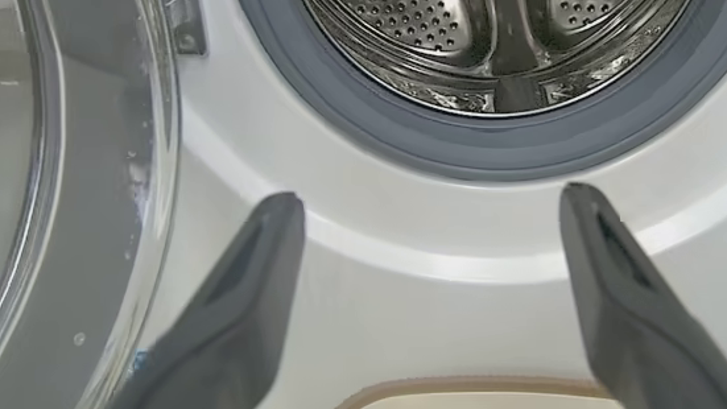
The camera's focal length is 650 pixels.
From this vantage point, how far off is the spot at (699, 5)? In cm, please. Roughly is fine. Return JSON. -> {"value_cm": 37}
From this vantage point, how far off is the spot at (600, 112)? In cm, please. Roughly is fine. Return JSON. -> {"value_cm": 42}
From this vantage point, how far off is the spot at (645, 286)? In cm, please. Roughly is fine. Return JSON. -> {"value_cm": 8}
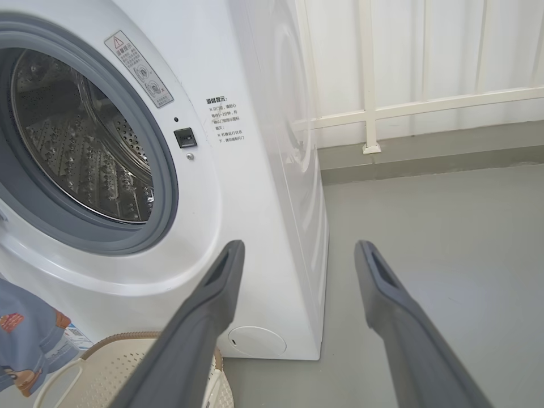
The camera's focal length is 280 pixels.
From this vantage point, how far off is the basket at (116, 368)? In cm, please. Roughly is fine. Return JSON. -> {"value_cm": 53}
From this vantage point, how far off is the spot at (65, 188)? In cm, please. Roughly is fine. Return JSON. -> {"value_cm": 52}
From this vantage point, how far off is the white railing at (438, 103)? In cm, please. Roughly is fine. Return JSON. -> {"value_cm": 97}
